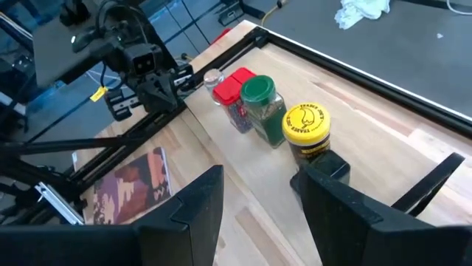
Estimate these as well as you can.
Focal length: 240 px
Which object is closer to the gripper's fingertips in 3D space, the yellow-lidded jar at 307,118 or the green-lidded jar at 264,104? the yellow-lidded jar
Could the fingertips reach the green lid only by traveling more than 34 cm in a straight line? no
